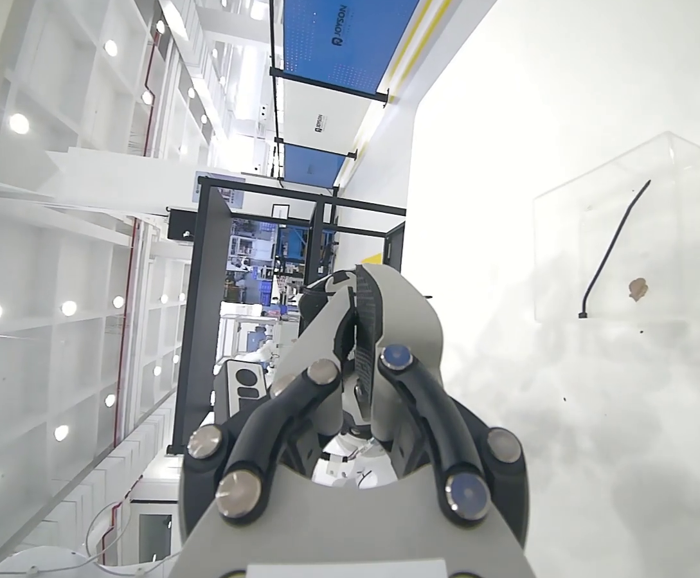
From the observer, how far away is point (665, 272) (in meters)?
0.162

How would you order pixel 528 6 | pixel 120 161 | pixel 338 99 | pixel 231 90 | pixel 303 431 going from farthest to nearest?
pixel 231 90
pixel 120 161
pixel 338 99
pixel 528 6
pixel 303 431

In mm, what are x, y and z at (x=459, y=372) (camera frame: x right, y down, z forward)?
(131, 108, 370)

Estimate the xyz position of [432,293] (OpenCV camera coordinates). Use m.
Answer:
(0.121, 0.016, 0.455)

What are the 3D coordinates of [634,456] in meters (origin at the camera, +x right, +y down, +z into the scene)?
(0.172, 0.103, 0.172)

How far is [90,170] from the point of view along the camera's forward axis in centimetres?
329.7

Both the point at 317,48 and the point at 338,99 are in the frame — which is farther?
the point at 338,99

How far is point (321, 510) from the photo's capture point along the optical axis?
0.059 m

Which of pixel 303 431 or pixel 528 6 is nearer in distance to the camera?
pixel 303 431

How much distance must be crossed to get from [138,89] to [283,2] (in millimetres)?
3209

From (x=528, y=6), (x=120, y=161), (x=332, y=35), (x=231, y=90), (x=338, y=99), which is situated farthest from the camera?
(x=231, y=90)

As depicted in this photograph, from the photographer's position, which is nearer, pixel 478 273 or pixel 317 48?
pixel 478 273

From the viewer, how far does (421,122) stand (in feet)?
1.842

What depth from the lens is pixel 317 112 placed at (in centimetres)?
311.3

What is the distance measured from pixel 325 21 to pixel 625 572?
2.741 m

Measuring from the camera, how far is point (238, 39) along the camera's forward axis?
4.268 m

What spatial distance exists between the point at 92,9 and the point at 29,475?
498.9 centimetres

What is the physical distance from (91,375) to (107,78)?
12.246 ft

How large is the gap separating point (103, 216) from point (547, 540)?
5170mm

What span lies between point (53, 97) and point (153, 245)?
2202mm

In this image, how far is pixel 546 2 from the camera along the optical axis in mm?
258

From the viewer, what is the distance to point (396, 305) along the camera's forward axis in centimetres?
9.9

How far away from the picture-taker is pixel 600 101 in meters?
0.205
